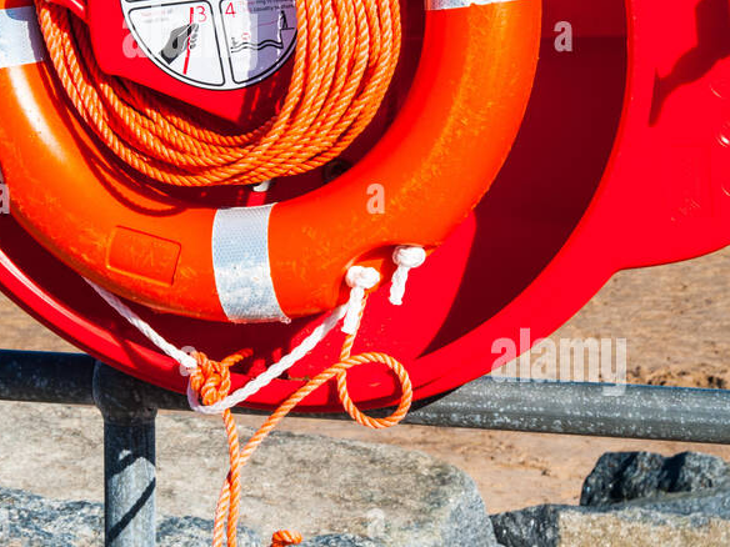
How far off is the white rope located at (285, 360) from whoever took this picture in m? Leave out the unit.
3.28
